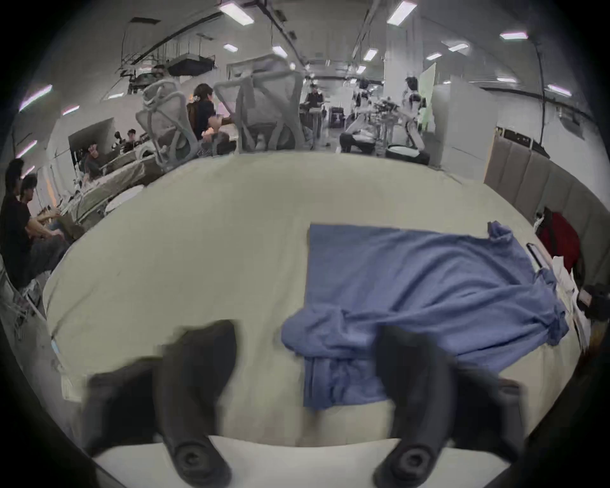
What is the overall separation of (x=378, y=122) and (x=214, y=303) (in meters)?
3.965

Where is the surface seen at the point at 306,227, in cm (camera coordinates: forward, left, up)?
(33.0, -0.2, 3.1)

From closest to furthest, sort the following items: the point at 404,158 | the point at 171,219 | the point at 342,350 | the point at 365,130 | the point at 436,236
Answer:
the point at 342,350, the point at 436,236, the point at 171,219, the point at 404,158, the point at 365,130

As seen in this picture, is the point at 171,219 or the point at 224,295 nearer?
the point at 224,295

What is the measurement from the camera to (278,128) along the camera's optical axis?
897 millimetres

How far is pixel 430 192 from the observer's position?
0.504 metres

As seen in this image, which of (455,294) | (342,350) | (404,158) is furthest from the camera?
(404,158)

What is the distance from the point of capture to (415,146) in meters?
2.226

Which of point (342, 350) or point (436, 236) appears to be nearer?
point (342, 350)

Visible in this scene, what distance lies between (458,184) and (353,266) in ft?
2.770

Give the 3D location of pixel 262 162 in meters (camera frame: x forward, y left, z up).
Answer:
(0.716, 0.184, 0.353)

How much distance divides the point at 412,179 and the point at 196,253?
2.417ft

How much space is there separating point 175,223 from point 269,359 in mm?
378

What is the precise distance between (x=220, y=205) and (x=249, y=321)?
1.065 feet

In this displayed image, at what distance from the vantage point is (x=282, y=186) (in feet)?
1.608

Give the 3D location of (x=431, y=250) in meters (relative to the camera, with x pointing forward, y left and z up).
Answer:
(0.264, -0.217, -0.010)

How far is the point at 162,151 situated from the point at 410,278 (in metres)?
1.663

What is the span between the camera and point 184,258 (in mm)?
264

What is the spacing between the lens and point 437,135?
2.150 metres

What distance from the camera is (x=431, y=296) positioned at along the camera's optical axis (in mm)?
197

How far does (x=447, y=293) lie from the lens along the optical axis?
198mm

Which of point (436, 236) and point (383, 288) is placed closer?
point (383, 288)

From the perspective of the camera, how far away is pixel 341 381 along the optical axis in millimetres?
134
